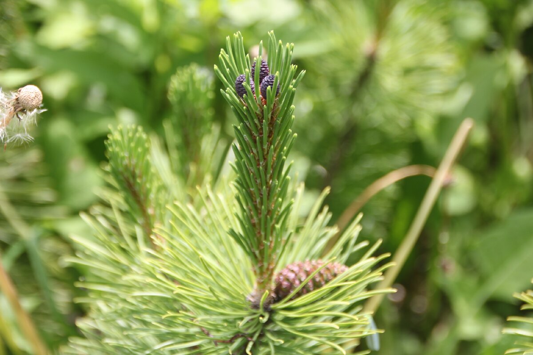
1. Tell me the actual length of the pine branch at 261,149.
Approximately 9.2 cm.
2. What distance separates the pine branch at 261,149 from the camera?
Approximately 26.6 cm.
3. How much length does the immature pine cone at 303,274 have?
Approximately 3.0 cm.
